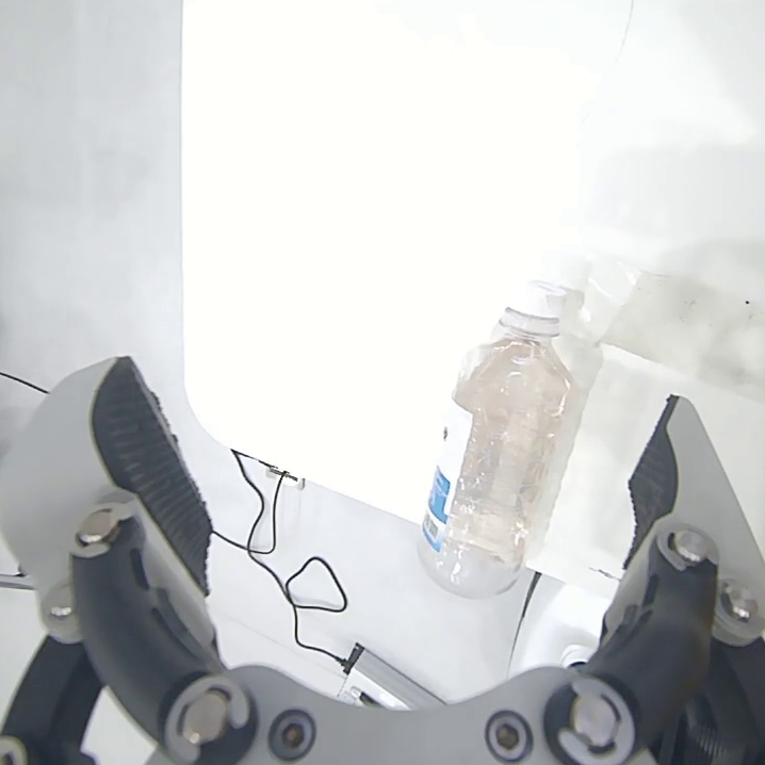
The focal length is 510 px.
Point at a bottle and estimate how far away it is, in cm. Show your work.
Position in the image: (492, 494)
Endpoints: (469, 597), (540, 282)
Span in pixels = √((540 - 469)² + (597 - 282)²) = 323 px
Real span ≈ 18.5 cm
Depth = focal length × real span / span in pixels = 510 × 18.5 / 323 = 29.2 cm
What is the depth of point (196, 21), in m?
0.325
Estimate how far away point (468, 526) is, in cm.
28.6
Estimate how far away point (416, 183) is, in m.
0.299
